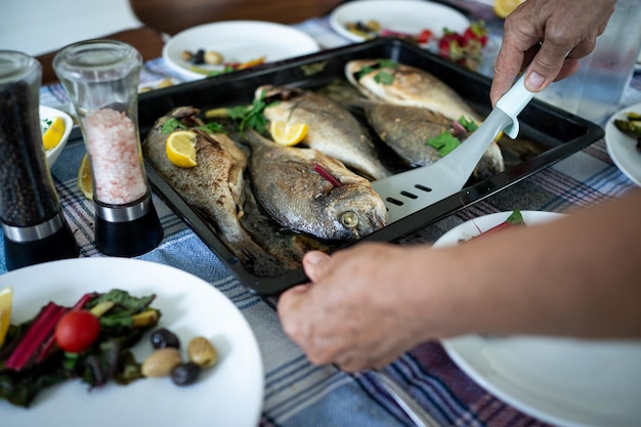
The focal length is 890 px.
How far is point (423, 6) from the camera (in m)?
1.442
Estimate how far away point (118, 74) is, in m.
0.738
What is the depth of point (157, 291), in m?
0.742
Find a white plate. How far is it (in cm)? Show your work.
Pixel: (237, 43)
Edges: (163, 49), (312, 39)
Size in pixels = sqrt((312 - 163)^2 + (49 - 39)^2) = 149 px
Real size: about 21.8 cm
Depth = focal length * real size / size in pixels = 890 * 21.8 / 149 = 130.2 cm
